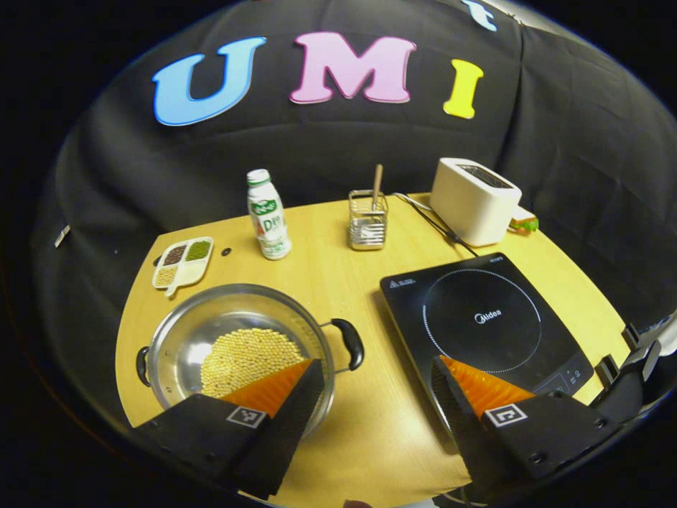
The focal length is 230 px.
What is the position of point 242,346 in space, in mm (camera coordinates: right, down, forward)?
(-155, 160, 311)

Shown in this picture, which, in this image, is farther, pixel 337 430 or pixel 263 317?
pixel 263 317

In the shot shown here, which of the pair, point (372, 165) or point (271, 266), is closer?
point (271, 266)

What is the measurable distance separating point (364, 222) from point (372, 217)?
0.85 inches

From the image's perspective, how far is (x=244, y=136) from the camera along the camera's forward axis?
53.8 cm

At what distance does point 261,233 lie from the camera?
43.9cm

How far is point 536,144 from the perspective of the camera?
1.823 ft

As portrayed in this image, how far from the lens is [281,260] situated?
19.26 inches

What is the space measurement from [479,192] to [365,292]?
32.3cm

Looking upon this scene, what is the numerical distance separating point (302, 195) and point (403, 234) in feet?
1.229

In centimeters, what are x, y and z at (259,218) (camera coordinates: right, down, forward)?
(-14.9, -7.5, 41.0)

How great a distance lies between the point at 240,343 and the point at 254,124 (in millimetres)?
607

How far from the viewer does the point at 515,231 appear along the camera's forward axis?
479mm

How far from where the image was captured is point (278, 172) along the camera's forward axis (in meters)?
0.649

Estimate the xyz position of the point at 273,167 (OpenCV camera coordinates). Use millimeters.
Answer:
(-203, -295, 634)

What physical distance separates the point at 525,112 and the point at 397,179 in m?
0.650

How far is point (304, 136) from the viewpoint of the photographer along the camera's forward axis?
1.920ft

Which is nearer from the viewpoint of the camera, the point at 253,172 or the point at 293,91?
the point at 253,172

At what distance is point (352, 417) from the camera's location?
0.733 ft

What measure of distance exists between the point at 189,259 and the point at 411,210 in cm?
60.2

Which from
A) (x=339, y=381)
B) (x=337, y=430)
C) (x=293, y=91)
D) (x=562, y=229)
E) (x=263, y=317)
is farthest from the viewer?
(x=562, y=229)

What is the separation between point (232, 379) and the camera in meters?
0.264

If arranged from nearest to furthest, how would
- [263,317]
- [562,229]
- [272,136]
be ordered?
[263,317], [272,136], [562,229]
